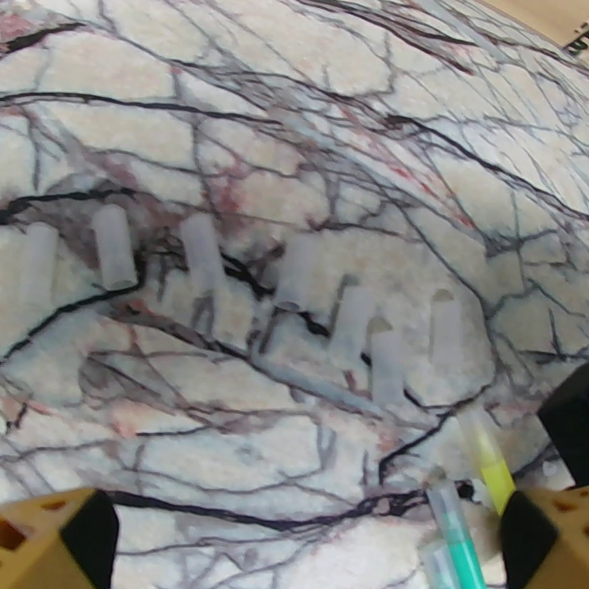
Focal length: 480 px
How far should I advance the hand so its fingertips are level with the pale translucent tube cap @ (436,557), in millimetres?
59 mm

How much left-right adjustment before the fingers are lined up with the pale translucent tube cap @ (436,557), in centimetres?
Right: 7.3 cm

